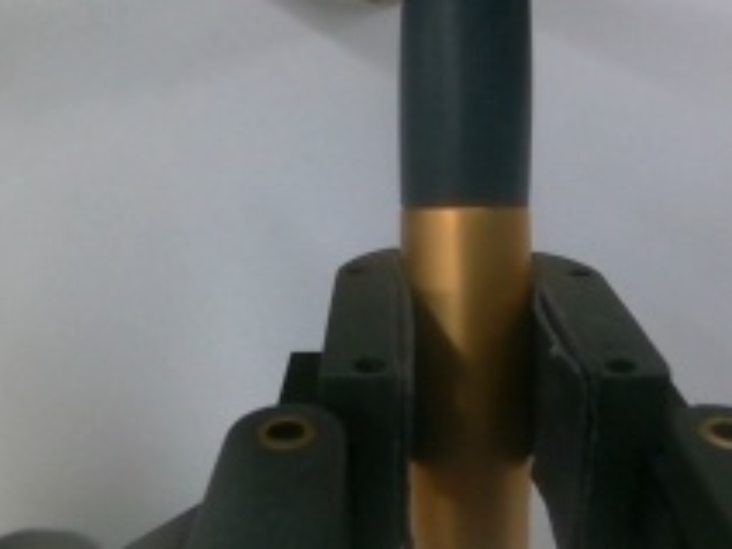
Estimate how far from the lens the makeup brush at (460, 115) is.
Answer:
About 77 millimetres.
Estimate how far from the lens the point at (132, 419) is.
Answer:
About 199 millimetres.
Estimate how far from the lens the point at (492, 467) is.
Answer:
About 88 millimetres.
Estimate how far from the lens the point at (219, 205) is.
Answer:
About 245 millimetres.
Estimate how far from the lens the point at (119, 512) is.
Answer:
About 183 millimetres.
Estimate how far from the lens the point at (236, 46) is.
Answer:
About 304 millimetres.
